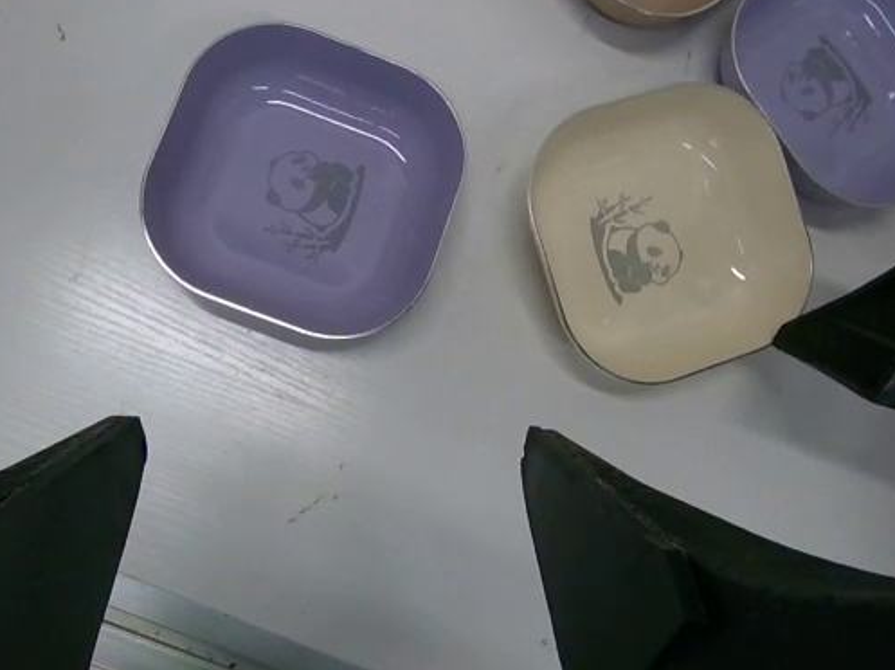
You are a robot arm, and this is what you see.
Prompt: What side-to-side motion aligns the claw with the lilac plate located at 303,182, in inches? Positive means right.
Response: -0.9

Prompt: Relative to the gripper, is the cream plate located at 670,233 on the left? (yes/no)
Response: No.

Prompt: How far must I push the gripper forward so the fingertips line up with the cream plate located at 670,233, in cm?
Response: 22.2

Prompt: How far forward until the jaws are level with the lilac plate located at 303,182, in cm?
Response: 22.2

